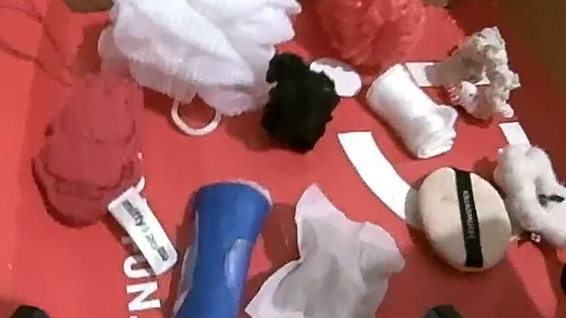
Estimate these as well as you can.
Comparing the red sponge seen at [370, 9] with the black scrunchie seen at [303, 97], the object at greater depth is the red sponge.
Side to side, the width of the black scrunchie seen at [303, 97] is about 2.9 centimeters.
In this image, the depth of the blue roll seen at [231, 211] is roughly 17.2 centimeters.
